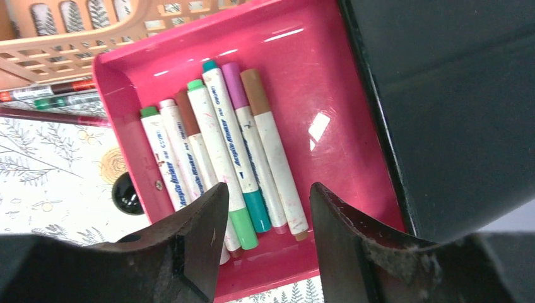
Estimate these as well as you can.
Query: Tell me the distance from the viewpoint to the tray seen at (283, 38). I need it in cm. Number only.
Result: 18.2
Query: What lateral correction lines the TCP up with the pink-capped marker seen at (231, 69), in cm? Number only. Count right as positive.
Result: -2.5
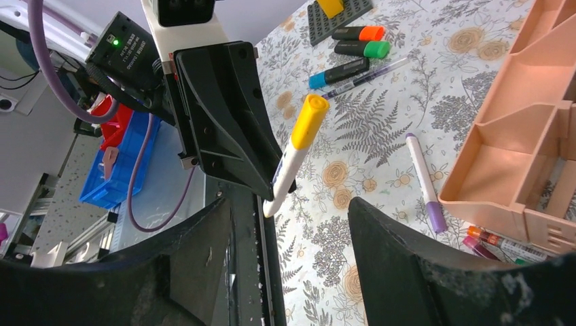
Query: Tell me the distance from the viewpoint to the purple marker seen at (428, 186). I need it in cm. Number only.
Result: 31.3
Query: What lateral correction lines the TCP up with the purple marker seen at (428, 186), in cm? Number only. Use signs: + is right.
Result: 14.8
